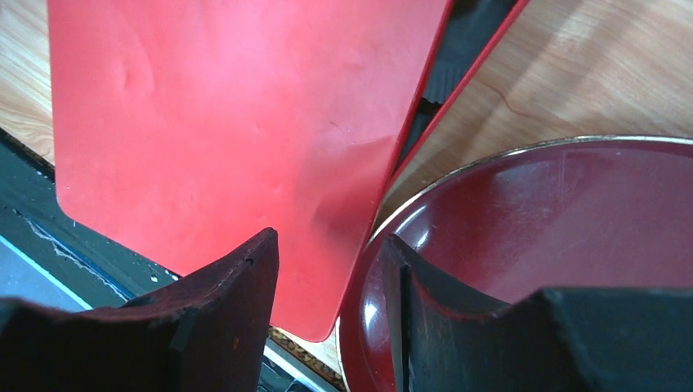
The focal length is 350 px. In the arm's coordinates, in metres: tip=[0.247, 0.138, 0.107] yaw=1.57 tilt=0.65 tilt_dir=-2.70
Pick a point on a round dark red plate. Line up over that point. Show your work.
Round dark red plate: at (564, 212)
Where the gripper would land: (343, 220)
Error right in the image: about 0.111 m
Error up in the image: about -0.010 m (measured in the arm's xy plane; from this camera angle, the point appears above the landing spot)
Image right, in the arm's axes = (cos(yaw), sin(yaw)) = (cos(1.57), sin(1.57)) = (0.001, 1.000)
Image up, in the arm's axes = (-sin(yaw), cos(yaw)) = (-1.000, 0.001)
Move = error right * image right + error up * image up = 0.111 * (0.001, 1.000) + (-0.010) * (-1.000, 0.001) = (0.010, 0.111) m
New position = tip + move = (0.247, 0.138) + (0.010, 0.111) = (0.257, 0.249) m
Distance to move = sqrt(0.010^2 + 0.111^2) = 0.111 m
Lined up before the move (within 0.02 m)? 0.111 >= 0.02, so no
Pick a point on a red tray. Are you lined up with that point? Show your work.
Red tray: at (232, 102)
Where the gripper would land: (343, 220)
Error right in the image: about -0.056 m
Error up in the image: about 0.054 m
Image right, in the arm's axes = (cos(yaw), sin(yaw)) = (cos(1.57), sin(1.57)) = (0.001, 1.000)
Image up, in the arm's axes = (-sin(yaw), cos(yaw)) = (-1.000, 0.001)
Move = error right * image right + error up * image up = -0.056 * (0.001, 1.000) + 0.054 * (-1.000, 0.001) = (-0.054, -0.056) m
New position = tip + move = (0.247, 0.138) + (-0.054, -0.056) = (0.193, 0.082) m
Distance to move = sqrt((-0.054)^2 + (-0.056)^2) = 0.078 m
Lined up (within 0.02 m)? 0.078 >= 0.02, so no
